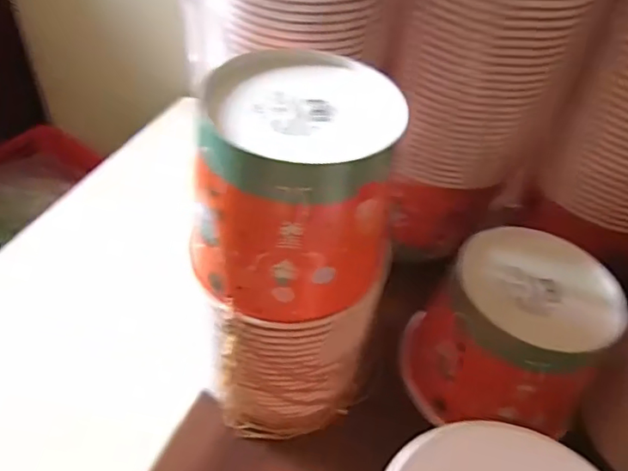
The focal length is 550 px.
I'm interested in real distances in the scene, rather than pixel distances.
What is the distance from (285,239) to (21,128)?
100.6cm

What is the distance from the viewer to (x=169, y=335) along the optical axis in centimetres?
80.1

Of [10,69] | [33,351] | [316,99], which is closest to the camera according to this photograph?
[316,99]

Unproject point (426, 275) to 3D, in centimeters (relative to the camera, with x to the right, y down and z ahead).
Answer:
(12.6, 4.5, 61.6)

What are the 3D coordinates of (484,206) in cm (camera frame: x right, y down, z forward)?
(20.0, -3.4, 64.9)

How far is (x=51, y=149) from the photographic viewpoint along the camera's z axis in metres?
1.18

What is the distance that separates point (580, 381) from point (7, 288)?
1.925 ft

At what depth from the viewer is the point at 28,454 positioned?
2.148 feet

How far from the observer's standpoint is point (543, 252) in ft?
1.59

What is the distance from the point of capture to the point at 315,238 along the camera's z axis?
344 mm

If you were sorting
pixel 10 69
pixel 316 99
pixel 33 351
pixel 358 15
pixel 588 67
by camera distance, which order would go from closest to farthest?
pixel 316 99 → pixel 358 15 → pixel 588 67 → pixel 33 351 → pixel 10 69

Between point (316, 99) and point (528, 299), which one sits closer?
point (316, 99)

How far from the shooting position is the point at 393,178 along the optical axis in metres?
0.54

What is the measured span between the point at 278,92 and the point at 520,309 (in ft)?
0.84

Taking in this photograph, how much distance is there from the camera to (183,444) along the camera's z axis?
0.47 metres

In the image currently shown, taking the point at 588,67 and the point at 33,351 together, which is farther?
the point at 33,351

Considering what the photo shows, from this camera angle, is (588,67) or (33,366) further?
(33,366)

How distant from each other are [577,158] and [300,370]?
321 millimetres

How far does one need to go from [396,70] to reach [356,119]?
0.569 ft

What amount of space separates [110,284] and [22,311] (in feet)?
0.40

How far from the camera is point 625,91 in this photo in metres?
0.46

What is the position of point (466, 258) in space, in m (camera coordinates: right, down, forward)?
(0.130, 0.019, 0.472)

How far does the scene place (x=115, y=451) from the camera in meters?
0.75
